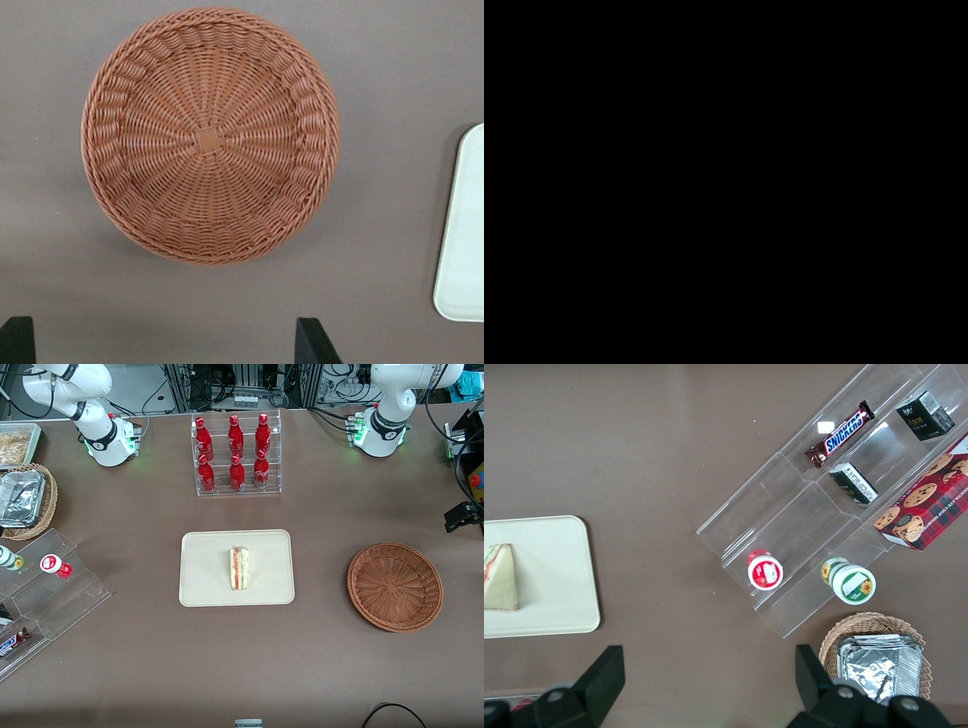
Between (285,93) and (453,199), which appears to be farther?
(453,199)

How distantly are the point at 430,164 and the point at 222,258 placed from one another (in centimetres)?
29.0

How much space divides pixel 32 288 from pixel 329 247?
406mm

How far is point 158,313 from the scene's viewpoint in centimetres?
60.3

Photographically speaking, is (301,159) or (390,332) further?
(390,332)

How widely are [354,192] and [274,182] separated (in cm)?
10.6

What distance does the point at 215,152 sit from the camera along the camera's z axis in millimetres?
550

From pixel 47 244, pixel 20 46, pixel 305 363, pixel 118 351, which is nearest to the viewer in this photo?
pixel 305 363

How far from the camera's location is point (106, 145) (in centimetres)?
52.2

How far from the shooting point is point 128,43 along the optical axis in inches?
18.72

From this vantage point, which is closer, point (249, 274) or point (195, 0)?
point (195, 0)

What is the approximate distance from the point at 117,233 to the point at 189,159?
140 millimetres

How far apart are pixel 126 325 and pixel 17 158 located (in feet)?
0.884

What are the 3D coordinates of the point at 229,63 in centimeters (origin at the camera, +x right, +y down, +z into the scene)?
(-1.5, -14.1, 53.2)

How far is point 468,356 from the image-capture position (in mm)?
648

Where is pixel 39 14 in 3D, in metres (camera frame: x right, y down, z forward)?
(-0.244, -0.202, 0.514)

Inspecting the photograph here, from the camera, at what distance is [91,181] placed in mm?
505

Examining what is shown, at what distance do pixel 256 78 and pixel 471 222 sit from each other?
1.110 ft

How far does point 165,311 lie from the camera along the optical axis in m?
0.604

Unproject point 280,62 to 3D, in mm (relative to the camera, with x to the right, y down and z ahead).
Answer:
(43, -137, 517)

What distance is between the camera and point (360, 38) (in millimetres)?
547

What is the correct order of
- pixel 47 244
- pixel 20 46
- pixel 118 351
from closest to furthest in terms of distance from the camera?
pixel 20 46, pixel 47 244, pixel 118 351

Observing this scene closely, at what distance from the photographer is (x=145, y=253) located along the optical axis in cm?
58.4
